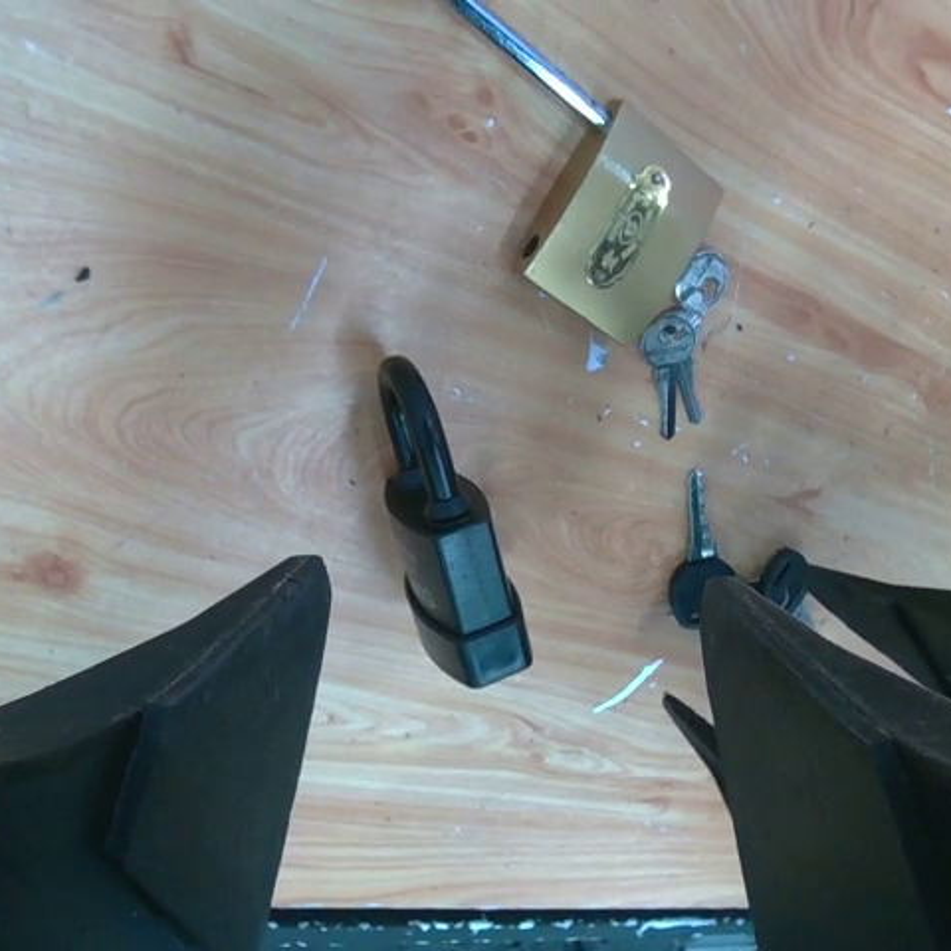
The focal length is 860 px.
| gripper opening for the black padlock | 2.7 centimeters |
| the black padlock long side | 9.1 centimeters |
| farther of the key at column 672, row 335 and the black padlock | the key |
